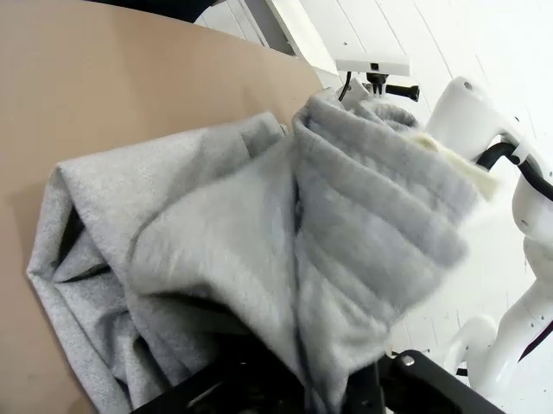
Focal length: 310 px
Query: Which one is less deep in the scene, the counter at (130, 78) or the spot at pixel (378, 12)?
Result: The nearer one is the counter at (130, 78).
